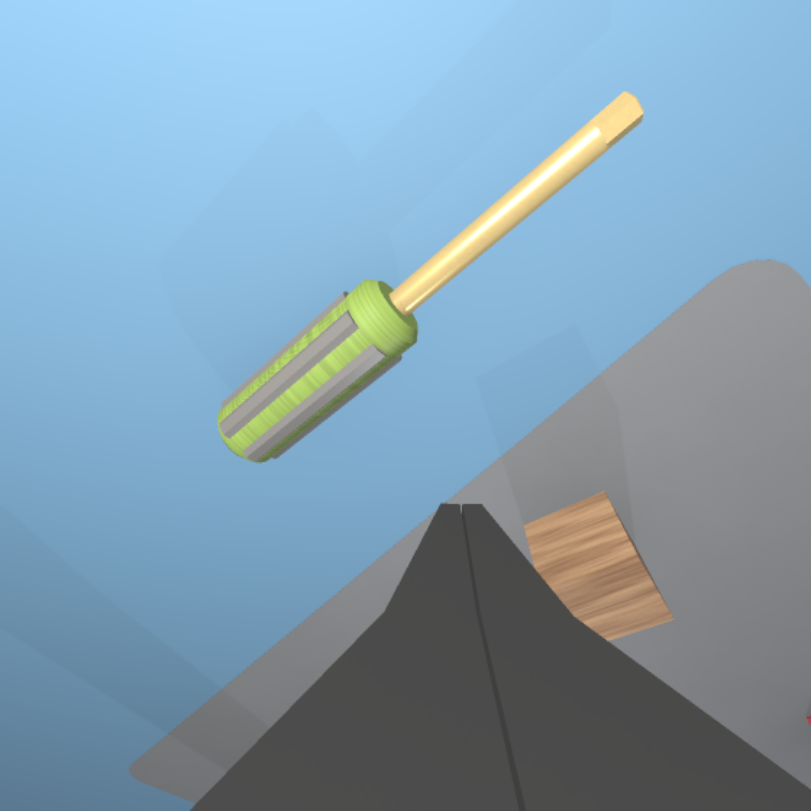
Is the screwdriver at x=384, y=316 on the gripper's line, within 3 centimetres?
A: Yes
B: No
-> B
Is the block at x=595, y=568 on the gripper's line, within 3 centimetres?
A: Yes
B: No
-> B
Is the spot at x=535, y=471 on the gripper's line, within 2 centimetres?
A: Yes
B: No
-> B
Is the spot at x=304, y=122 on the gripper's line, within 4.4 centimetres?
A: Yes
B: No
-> B
